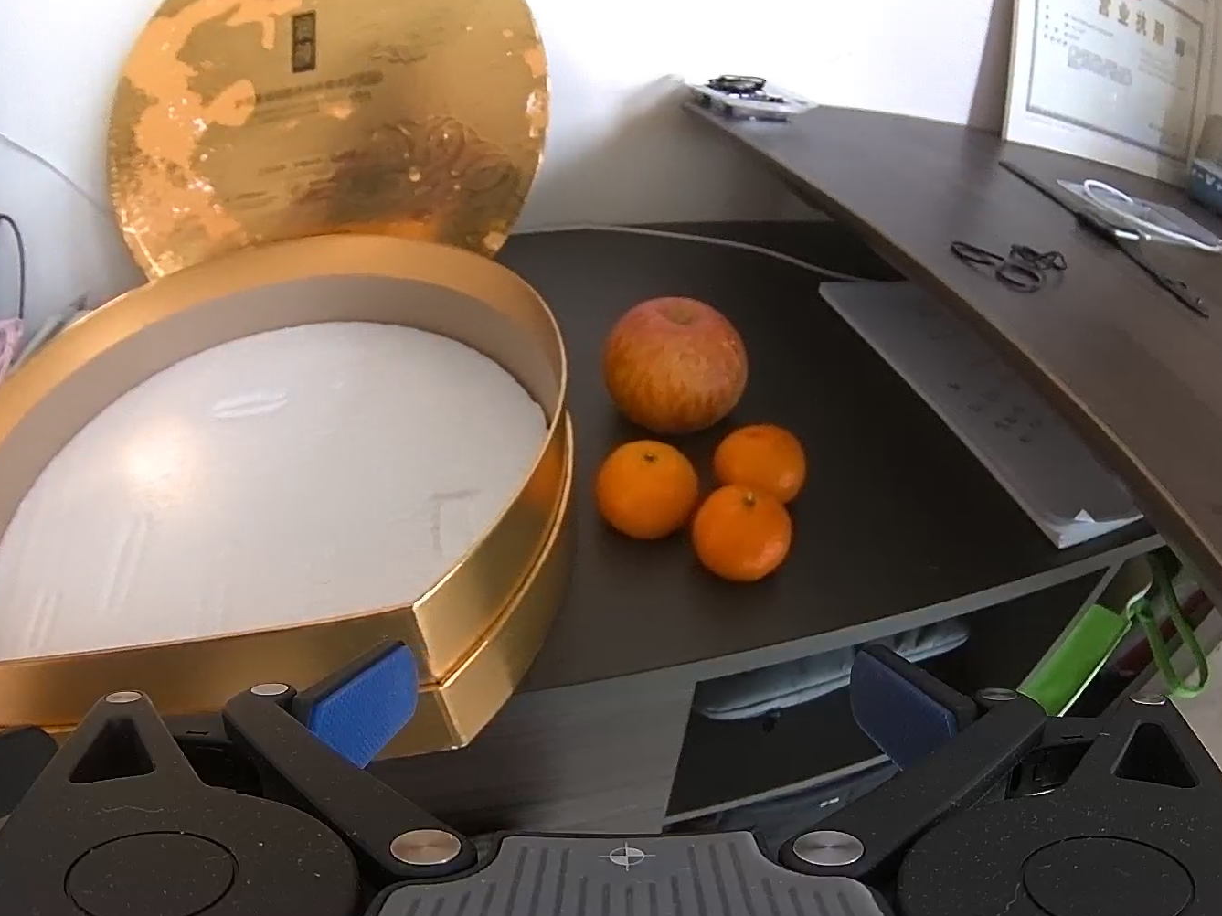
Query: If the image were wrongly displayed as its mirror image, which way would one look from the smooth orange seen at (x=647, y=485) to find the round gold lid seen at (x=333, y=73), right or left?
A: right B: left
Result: A: right
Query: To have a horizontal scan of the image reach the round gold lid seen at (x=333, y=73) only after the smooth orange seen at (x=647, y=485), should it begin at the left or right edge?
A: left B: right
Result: B: right
